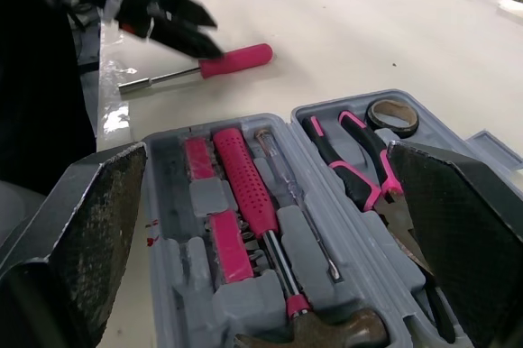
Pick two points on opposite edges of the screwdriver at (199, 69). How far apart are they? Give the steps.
Physical span ≈ 17.2 cm
Endpoints: (119, 90), (273, 51)
Span in the image = √((273 - 119)² + (90 - 51)²) = 159 px
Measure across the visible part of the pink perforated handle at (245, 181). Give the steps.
Physical span ≈ 2.1 cm
Endpoints: (232, 188), (259, 176)
Span in the image = √((259 - 232)² + (188 - 176)²) = 30 px
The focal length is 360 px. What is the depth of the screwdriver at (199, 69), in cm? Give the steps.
Distance = focal length · physical span / span in the image = 360 · 17.2 / 159 = 38.9 cm
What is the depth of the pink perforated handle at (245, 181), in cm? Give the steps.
Distance = focal length · physical span / span in the image = 360 · 2.1 / 30 = 25.2 cm
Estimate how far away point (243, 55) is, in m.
0.388
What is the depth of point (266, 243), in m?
0.213
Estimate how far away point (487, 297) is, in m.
0.063
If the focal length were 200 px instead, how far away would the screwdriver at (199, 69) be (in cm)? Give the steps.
Distance = focal length · physical span / span in the image = 200 · 17.2 / 159 = 21.6 cm
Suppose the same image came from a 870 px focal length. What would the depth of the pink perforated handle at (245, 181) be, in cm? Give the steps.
Distance = focal length · physical span / span in the image = 870 · 2.1 / 30 = 60.9 cm
